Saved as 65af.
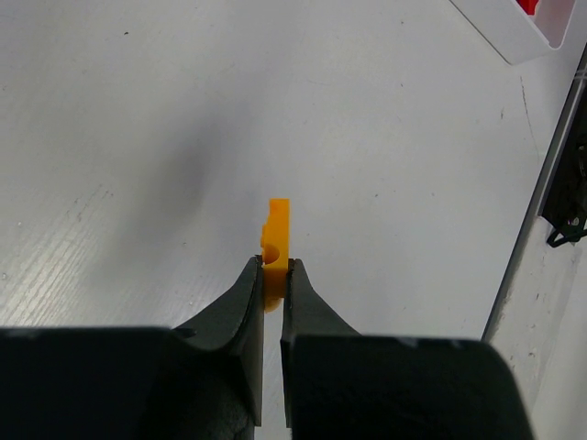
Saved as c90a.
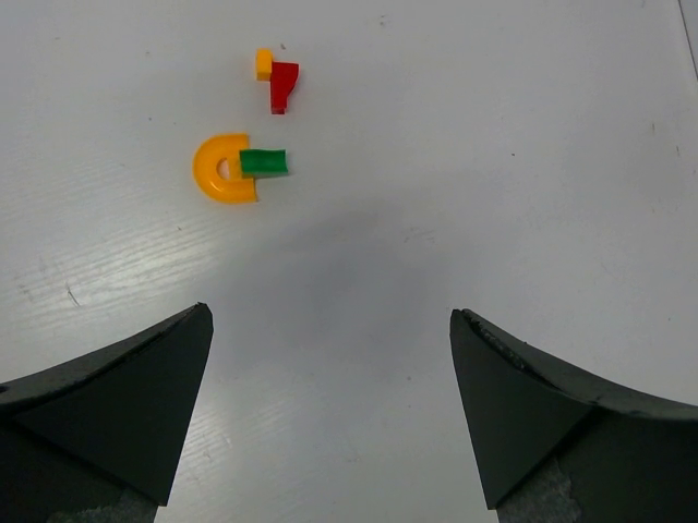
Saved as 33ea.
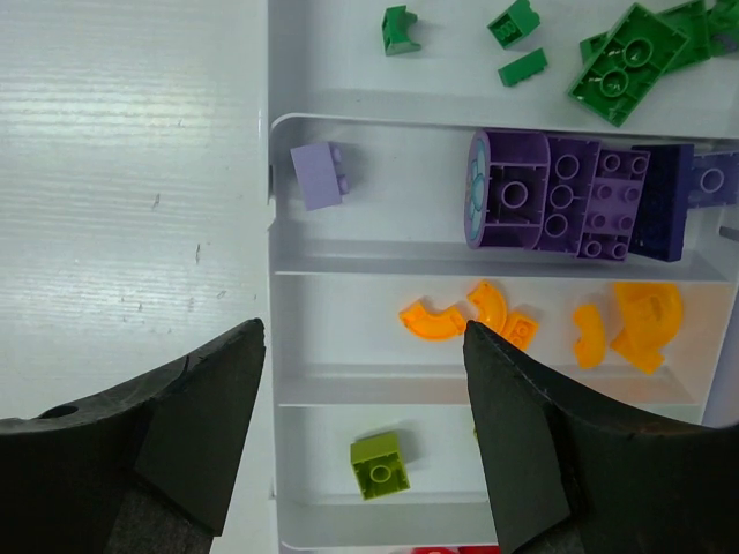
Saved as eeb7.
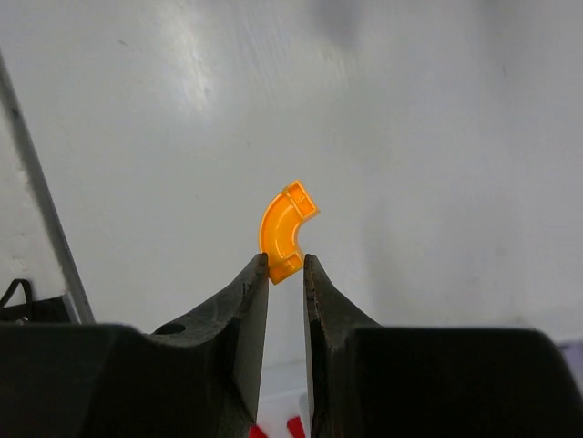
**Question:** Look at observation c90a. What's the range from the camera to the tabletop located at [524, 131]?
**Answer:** Roughly 0.36 m.

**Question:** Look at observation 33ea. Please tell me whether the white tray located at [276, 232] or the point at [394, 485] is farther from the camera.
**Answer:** The point at [394, 485] lies farther out.

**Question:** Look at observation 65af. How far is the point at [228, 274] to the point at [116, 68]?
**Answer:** I get 0.16 m.

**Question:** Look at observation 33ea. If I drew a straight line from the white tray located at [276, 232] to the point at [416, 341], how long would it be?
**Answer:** The distance is about 0.11 m.

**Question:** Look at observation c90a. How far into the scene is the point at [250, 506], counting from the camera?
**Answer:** 0.31 m or so.

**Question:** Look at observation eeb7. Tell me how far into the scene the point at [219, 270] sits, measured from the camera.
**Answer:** Roughly 0.34 m from the viewpoint.

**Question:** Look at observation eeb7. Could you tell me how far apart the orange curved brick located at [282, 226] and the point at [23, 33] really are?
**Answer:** The distance is about 0.32 m.

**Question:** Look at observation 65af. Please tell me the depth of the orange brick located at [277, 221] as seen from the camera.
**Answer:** About 0.15 m.

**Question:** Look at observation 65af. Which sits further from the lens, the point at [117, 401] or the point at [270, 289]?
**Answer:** The point at [270, 289], by depth.

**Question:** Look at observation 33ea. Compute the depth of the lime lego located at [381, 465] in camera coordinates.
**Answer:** That's 0.29 m.

